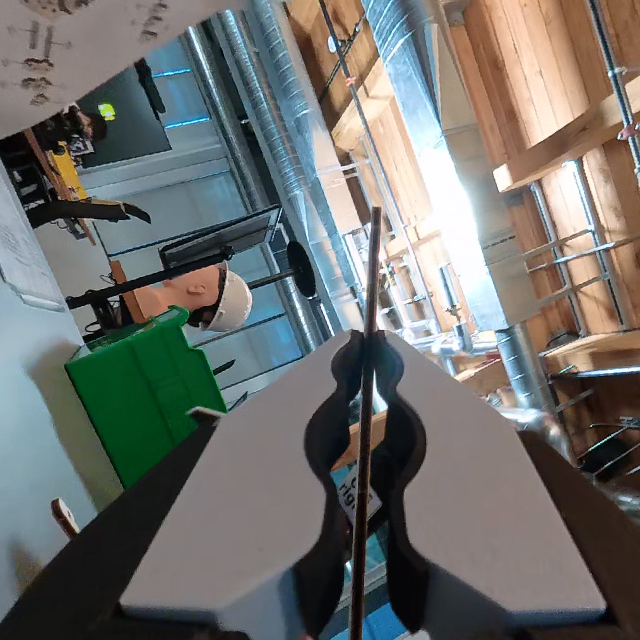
The real-world distance between the point at (2, 38) and the point at (375, 246) is approximately 13.5 cm.
The distance between the camera and the point at (375, 74) comes out to 422.4 cm.
A straight line from the point at (91, 115) to the point at (375, 74) would be 240.8 cm long.
From the camera's viewpoint, the farther of the point at (252, 416) and the point at (375, 246) is the point at (375, 246).
Of the point at (264, 541) and the point at (2, 38), the camera is farther from the point at (2, 38).
